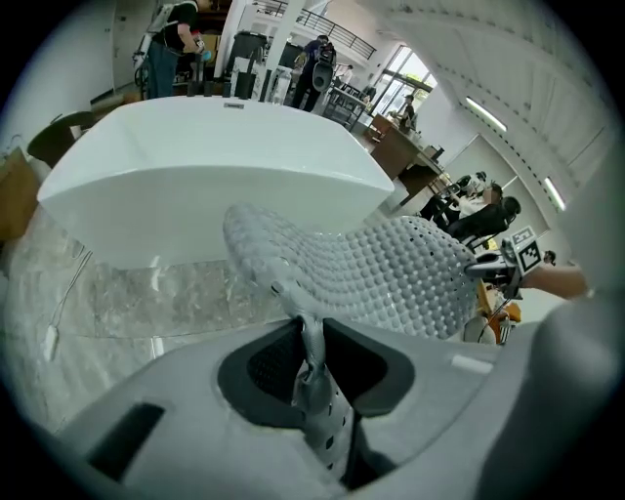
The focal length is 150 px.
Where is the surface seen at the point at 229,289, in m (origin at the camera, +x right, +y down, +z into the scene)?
(-0.417, 0.221, 0.680)

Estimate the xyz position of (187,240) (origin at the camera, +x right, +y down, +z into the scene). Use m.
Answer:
(-0.526, -0.024, 0.519)

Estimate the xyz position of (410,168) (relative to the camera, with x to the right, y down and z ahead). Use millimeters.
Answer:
(1373, -1074, 1660)

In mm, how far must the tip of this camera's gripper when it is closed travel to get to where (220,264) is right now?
789

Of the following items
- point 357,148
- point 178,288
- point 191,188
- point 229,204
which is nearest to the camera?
point 191,188

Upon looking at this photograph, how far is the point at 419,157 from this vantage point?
1.081 meters

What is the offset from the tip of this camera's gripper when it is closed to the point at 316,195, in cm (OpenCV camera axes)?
(1.6, -24.9, 44.1)

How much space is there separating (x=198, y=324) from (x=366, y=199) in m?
1.002

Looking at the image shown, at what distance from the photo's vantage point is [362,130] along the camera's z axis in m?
3.112

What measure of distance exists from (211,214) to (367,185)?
621 mm

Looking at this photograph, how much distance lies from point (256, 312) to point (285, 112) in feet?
3.696

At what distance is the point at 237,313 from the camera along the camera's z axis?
646mm

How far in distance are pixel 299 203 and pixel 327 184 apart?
131 mm

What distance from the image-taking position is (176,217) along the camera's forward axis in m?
0.401

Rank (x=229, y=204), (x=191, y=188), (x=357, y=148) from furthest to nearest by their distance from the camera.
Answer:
1. (x=357, y=148)
2. (x=229, y=204)
3. (x=191, y=188)

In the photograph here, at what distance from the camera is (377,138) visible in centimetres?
317.9

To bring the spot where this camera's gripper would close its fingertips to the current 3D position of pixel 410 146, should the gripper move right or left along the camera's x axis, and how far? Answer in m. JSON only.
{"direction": "right", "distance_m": 0.926}

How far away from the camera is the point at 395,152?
120.6 cm

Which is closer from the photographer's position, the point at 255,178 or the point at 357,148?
the point at 255,178

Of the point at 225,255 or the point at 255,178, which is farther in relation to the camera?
the point at 225,255

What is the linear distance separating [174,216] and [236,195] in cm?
24.2

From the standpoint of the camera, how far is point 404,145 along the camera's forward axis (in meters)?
1.111

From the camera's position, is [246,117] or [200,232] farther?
[246,117]

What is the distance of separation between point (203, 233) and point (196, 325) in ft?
1.439

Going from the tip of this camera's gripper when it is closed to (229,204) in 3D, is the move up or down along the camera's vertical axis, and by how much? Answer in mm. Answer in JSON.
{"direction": "up", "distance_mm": 194}

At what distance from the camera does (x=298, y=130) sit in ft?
2.593

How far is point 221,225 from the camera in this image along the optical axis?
518mm
